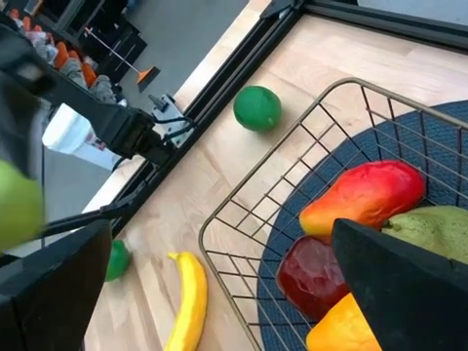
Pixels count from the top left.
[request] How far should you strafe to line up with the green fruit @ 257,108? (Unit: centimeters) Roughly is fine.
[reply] For the green fruit @ 257,108: 9 cm right.
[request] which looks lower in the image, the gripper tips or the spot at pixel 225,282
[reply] In the image, the spot at pixel 225,282 appears lower than the gripper tips.
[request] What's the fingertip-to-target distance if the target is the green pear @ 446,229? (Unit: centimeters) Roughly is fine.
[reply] Estimated at 22 cm.
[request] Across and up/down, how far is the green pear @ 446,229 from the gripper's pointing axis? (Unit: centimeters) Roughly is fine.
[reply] Go 18 cm right and 6 cm down.
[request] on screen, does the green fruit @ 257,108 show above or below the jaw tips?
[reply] The green fruit @ 257,108 appears above the jaw tips in the photo.
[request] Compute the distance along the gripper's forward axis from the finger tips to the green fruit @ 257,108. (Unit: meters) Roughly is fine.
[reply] Something like 0.37 m.
